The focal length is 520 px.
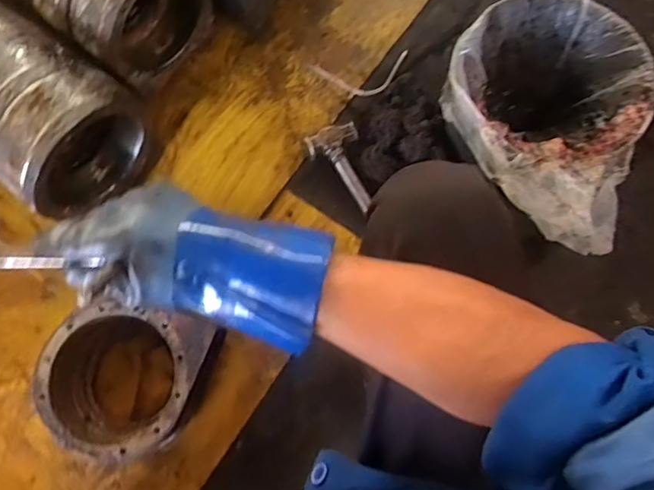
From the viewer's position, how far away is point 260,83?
0.971 m

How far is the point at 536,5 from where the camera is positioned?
2.724ft

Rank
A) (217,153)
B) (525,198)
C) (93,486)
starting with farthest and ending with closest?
(217,153), (93,486), (525,198)

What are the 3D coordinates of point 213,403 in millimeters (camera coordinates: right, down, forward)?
(-180, 247, 836)

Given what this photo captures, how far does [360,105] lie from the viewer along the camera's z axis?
38.54 inches

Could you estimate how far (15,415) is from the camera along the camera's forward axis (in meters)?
0.839

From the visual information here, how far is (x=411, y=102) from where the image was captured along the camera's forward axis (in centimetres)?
95.2

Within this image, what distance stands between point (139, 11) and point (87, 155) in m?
0.284

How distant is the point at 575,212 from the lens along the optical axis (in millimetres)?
762

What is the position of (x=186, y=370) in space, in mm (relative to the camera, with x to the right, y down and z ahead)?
(-203, 179, 760)

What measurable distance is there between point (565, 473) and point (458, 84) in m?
0.574

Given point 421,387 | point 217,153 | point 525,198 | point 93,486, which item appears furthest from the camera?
point 217,153

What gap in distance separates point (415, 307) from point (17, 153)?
61.1 centimetres

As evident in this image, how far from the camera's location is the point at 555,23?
855 millimetres

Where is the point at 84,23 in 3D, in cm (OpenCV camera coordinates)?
(-38.1, -34.8, 76.7)

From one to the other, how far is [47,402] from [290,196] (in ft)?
1.590

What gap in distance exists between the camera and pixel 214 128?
95.6 centimetres

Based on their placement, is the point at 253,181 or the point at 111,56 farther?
the point at 253,181

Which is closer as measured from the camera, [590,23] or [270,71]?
[590,23]

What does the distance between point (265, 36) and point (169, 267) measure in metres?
0.748

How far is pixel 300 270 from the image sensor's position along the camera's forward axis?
381 mm

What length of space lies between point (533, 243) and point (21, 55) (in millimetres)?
826
